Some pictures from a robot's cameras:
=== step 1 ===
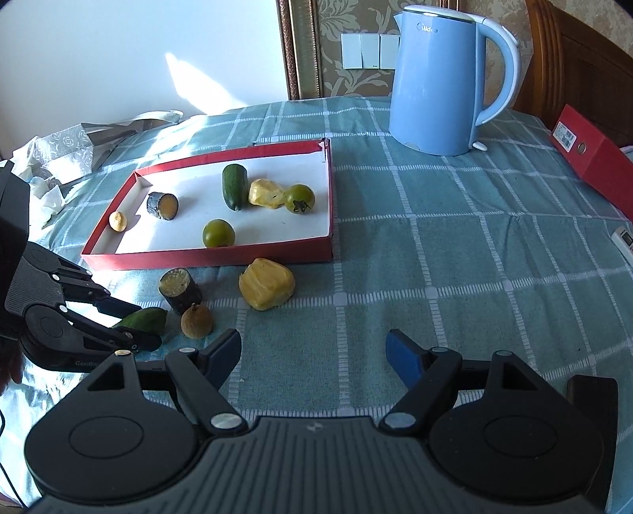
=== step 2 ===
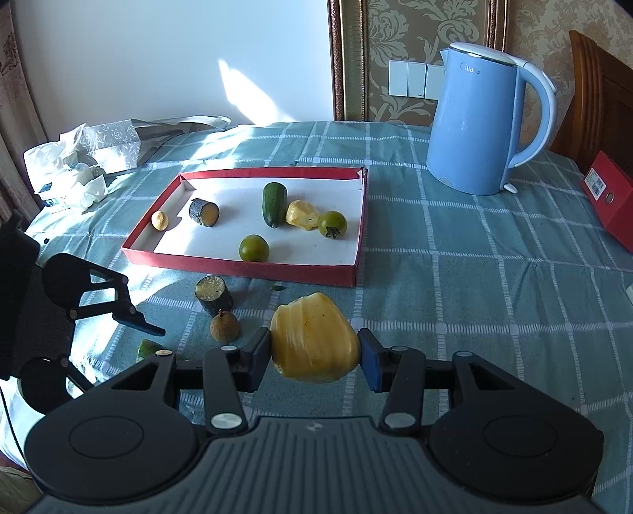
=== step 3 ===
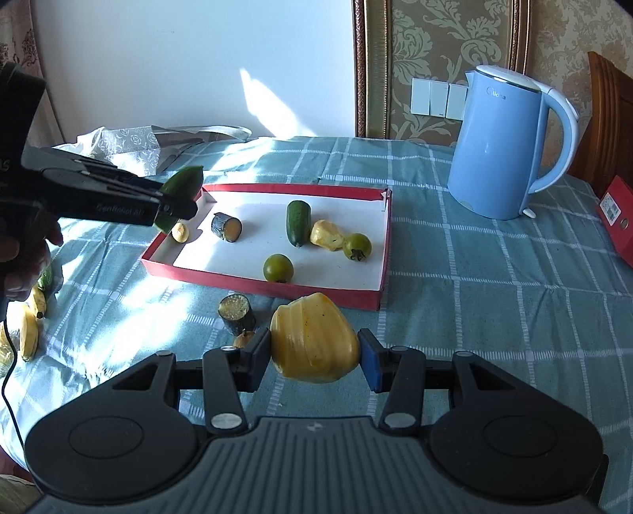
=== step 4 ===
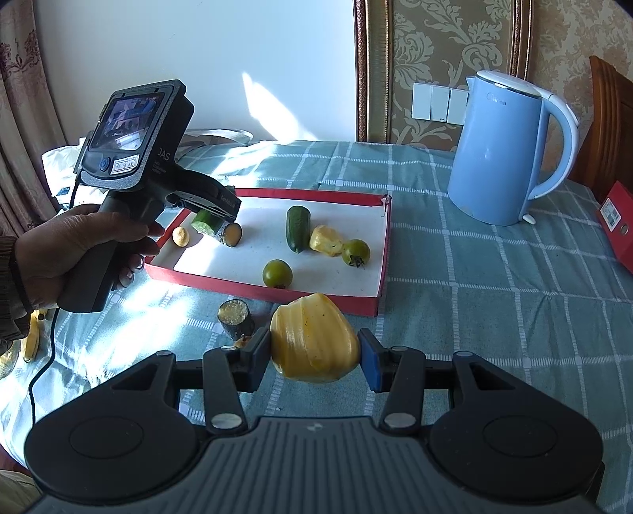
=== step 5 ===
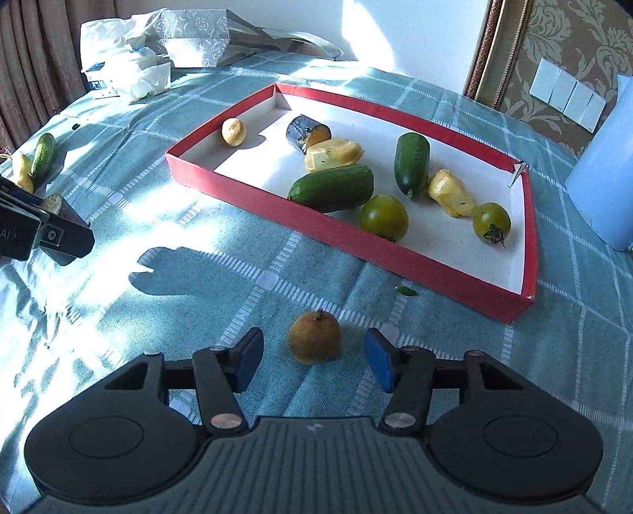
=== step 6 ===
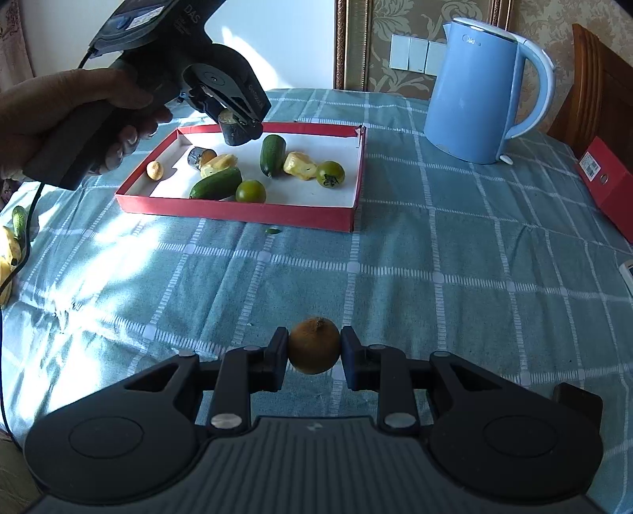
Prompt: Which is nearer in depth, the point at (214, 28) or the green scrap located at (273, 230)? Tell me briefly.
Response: The green scrap located at (273, 230) sits closer.

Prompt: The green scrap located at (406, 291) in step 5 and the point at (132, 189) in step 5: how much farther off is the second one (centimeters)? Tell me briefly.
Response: My estimate is 4.8 cm.

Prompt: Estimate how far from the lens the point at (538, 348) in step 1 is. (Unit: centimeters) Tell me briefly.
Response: Estimated at 21.5 cm.

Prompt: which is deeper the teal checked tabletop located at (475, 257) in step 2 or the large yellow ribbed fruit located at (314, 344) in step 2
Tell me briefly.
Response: The teal checked tabletop is more distant.

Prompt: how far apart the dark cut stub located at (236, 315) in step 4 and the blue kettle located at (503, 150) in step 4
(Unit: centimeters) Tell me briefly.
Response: Around 41.9 cm.

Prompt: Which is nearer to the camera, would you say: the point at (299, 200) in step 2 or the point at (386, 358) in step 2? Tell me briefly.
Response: Should be the point at (386, 358) in step 2.

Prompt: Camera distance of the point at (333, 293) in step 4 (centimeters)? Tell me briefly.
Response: It's about 34.3 cm away.

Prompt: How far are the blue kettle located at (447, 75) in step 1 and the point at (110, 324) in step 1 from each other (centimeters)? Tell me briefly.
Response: My estimate is 52.9 cm.

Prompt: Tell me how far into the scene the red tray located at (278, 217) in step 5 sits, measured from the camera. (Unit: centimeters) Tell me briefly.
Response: That's 21.6 cm.

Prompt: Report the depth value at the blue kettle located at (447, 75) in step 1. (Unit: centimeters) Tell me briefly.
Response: Depth: 32.1 cm.

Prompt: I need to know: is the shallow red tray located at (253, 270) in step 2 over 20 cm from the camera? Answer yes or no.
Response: yes

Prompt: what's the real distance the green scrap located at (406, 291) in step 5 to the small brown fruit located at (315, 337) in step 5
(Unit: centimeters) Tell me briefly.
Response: The distance is about 7.8 cm.

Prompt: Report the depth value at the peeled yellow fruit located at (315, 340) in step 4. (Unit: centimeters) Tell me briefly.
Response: Approximately 13.0 cm.

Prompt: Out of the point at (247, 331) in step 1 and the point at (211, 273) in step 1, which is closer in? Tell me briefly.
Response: Should be the point at (247, 331) in step 1.

